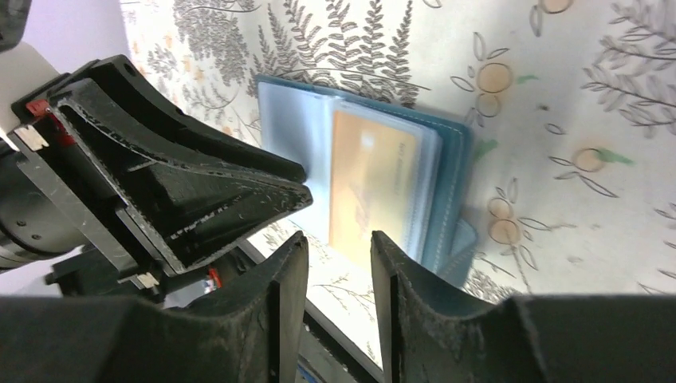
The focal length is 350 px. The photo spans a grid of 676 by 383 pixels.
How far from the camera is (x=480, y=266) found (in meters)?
0.154

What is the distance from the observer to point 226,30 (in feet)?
0.859

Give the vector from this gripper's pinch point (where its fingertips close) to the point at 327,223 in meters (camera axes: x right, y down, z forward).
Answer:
(-0.008, -0.001, 0.068)

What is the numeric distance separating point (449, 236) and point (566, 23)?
0.090m

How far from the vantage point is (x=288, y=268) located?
101 millimetres

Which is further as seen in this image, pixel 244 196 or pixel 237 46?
pixel 237 46

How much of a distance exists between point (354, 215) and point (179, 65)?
278 millimetres

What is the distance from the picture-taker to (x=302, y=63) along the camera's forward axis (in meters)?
0.206

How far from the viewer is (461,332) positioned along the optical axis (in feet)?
0.146

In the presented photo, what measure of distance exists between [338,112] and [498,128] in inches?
3.16

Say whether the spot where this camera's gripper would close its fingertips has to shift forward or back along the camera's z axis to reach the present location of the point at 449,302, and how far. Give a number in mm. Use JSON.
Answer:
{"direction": "back", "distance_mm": 76}

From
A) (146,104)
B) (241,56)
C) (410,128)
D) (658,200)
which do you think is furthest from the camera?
(241,56)

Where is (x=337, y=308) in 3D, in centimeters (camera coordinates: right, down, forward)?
(-0.3, 8.3, 25.4)

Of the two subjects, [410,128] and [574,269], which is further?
[410,128]

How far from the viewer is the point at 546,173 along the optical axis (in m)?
0.123

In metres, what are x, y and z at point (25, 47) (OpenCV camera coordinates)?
(-0.142, -0.067, 0.154)

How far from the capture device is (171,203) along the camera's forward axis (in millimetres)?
174

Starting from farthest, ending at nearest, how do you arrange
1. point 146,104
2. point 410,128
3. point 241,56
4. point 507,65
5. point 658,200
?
point 241,56
point 146,104
point 410,128
point 507,65
point 658,200

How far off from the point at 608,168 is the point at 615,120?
0.049ft

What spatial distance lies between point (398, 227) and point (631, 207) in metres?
0.089

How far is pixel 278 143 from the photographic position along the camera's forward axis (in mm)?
235

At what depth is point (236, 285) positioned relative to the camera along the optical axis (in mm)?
88

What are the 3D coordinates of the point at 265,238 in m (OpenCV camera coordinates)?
(-0.069, 0.039, 0.314)

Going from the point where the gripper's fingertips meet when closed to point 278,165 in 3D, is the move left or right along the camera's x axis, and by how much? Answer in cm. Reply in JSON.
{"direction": "left", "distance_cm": 3.7}

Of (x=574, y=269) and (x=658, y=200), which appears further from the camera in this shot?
(x=574, y=269)

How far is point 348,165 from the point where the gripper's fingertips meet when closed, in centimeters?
4.8

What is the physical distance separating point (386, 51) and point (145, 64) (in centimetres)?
40.3
